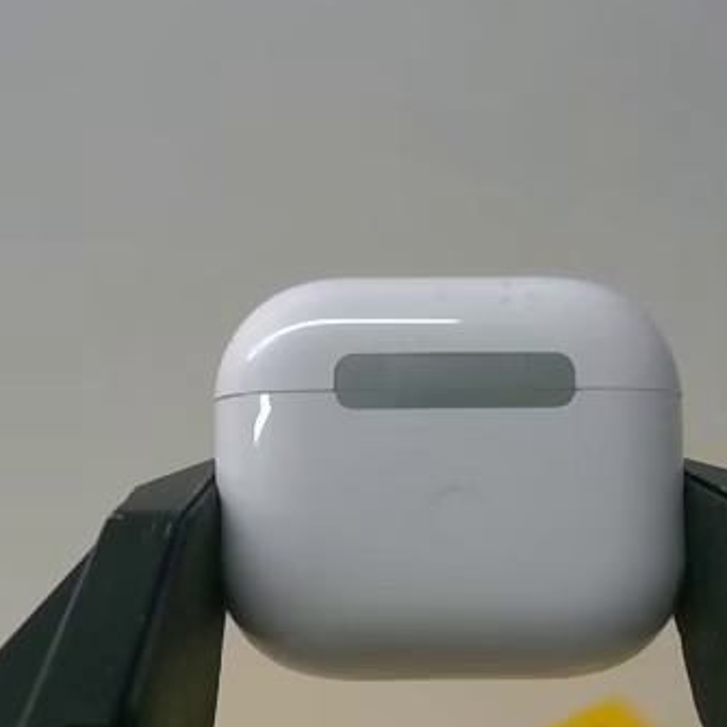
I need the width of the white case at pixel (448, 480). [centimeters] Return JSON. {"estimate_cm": 4.9}
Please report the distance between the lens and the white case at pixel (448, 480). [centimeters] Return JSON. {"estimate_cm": 8.7}
